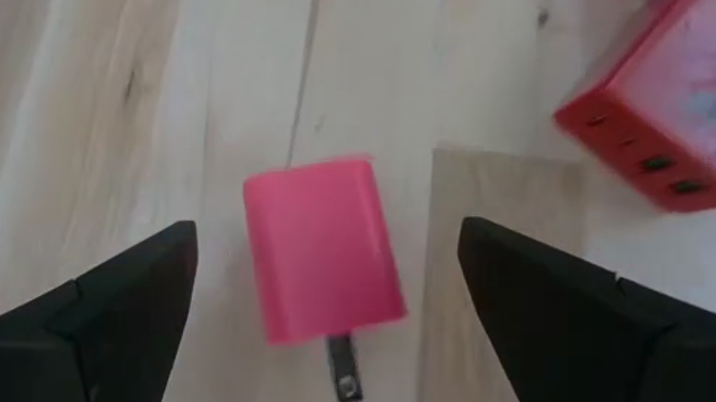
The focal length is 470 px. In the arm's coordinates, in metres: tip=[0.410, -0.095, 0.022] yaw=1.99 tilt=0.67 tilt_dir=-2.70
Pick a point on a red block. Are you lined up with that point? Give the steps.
Red block: pixel (658, 109)
Spot straight below the gripper: (335, 241)
Gap right in the picture ≈ 0.087 m
Gap up in the picture ≈ 0.035 m
Picture right, in the arm's axes = (cos(yaw), sin(yaw)) = (cos(1.99), sin(1.99)) = (-0.407, 0.913)
Picture up, in the arm's axes = (-sin(yaw), cos(yaw)) = (-0.913, -0.407)
Move = gap right × picture right + gap up × picture up = 0.087 × (-0.407, 0.913) + 0.035 × (-0.913, -0.407) = (-0.067, 0.065) m
Target = tip + move = (0.410, -0.095) + (-0.067, 0.065) = (0.343, -0.030) m
Distance to move = √((-0.067)² + 0.065²) = 0.093 m
Lined up (within 0.02 m)? 0.093 ≥ 0.02, so no
